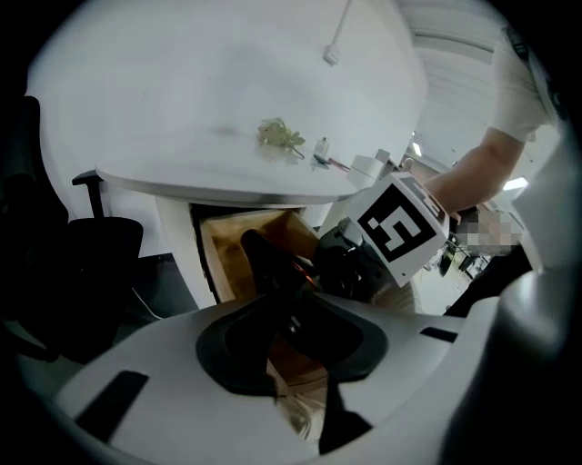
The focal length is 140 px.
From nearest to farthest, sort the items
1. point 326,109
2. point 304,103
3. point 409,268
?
1. point 409,268
2. point 304,103
3. point 326,109

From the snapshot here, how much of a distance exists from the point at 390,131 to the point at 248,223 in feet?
5.510

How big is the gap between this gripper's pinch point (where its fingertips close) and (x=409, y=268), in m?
0.098

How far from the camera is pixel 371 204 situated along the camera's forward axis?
114 millimetres

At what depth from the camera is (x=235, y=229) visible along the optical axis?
26.8 cm

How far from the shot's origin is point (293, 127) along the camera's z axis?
1.947 feet

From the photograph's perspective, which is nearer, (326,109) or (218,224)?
(218,224)

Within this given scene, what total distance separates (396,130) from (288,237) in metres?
1.774

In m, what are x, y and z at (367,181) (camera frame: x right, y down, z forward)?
(0.427, -0.271, 0.674)

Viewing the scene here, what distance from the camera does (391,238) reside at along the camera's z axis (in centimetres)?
10.4

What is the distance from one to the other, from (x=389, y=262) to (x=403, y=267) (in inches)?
0.52

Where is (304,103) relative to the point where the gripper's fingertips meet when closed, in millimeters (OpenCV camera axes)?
(61, -682, 420)

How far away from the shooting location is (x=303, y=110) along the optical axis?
0.555 meters

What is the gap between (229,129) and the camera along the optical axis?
45.5 centimetres

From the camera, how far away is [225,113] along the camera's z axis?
0.404 meters

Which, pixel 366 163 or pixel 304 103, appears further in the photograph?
pixel 366 163

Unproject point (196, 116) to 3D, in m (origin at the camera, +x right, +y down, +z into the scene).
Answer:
(-0.342, -0.418, 0.356)

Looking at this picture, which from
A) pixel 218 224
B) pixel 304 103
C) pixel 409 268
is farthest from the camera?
pixel 304 103

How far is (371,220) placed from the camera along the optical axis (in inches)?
4.59

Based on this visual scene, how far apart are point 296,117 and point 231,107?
0.313 m

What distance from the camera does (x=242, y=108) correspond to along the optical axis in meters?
0.425

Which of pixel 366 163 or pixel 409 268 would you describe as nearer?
pixel 409 268

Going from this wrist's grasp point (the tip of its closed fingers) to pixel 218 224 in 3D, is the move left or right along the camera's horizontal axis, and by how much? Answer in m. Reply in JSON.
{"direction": "left", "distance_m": 0.141}

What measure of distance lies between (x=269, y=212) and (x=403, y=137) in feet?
6.918

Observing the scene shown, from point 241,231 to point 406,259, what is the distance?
27.5cm

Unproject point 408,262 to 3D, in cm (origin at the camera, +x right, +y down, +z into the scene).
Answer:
(10.2, 2.8, 9.5)
